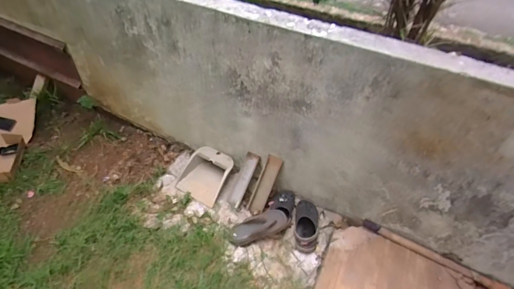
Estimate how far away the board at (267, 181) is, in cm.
154.9
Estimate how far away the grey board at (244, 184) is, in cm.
158.6
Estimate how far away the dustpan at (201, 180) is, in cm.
163.7
